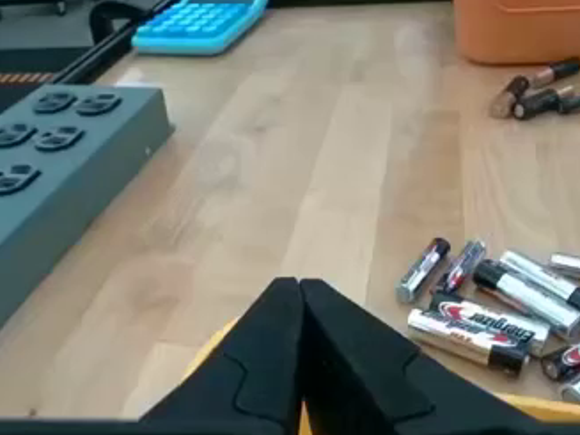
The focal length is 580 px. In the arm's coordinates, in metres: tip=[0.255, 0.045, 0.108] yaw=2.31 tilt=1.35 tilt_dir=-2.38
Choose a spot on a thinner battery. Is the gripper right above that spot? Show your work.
Thinner battery: pixel (458, 336)
Going straight down, the gripper lands: below the picture
Offset right in the picture ≈ 0.060 m
Offset up in the picture ≈ 0.090 m
Picture right, in the arm's axes = (cos(yaw), sin(yaw)) = (cos(2.31), sin(2.31)) = (-0.674, 0.739)
Picture up, in the arm's axes = (-sin(yaw), cos(yaw)) = (-0.739, -0.674)
Move = offset right × picture right + offset up × picture up = 0.060 × (-0.674, 0.739) + 0.090 × (-0.739, -0.674) = (-0.107, -0.016) m
Target = tip + move = (0.255, 0.045) + (-0.107, -0.016) = (0.148, 0.029) m
Distance to move = √((-0.107)² + (-0.016)²) = 0.108 m
Lined up (within 0.02 m)? 0.108 ≥ 0.02, so no
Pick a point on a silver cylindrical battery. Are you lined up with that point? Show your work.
Silver cylindrical battery: pixel (518, 293)
Going straight down, the gripper lands: below the picture
Offset right in the picture ≈ 0.093 m
Offset up in the picture ≈ 0.111 m
Picture right, in the arm's axes = (cos(yaw), sin(yaw)) = (cos(2.31), sin(2.31)) = (-0.674, 0.739)
Picture up, in the arm's axes = (-sin(yaw), cos(yaw)) = (-0.739, -0.674)
Move = offset right × picture right + offset up × picture up = 0.093 × (-0.674, 0.739) + 0.111 × (-0.739, -0.674) = (-0.145, -0.006) m
Target = tip + move = (0.255, 0.045) + (-0.145, -0.006) = (0.110, 0.039) m
Distance to move = √((-0.145)² + (-0.006)²) = 0.145 m
Lined up (within 0.02 m)? 0.145 ≥ 0.02, so no
